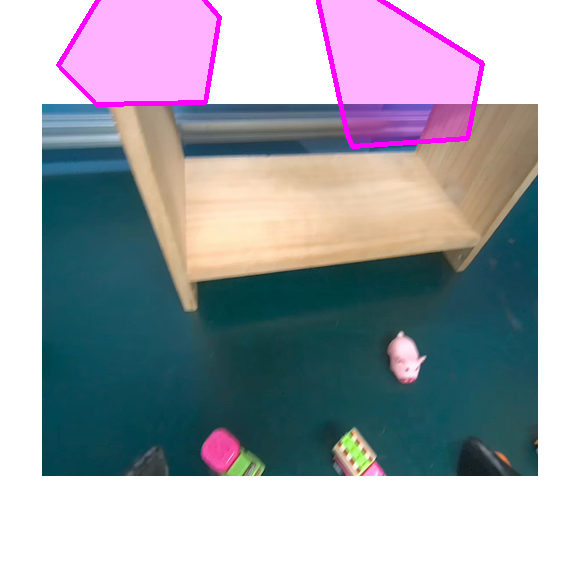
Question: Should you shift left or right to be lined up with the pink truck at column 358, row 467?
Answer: Right.

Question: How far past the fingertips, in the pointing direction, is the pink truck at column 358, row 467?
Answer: Approximately 9.4 cm.

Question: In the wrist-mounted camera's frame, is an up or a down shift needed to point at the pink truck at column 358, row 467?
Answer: Down.

